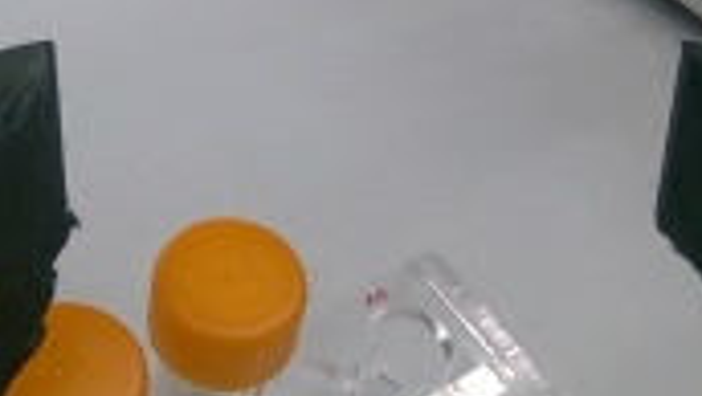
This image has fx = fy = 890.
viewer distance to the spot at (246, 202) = 28.6 cm
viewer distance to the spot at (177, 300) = 11.5 cm
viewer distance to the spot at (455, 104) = 33.9 cm
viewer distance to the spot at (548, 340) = 27.8 cm
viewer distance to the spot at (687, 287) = 30.3 cm
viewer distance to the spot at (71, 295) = 25.1 cm
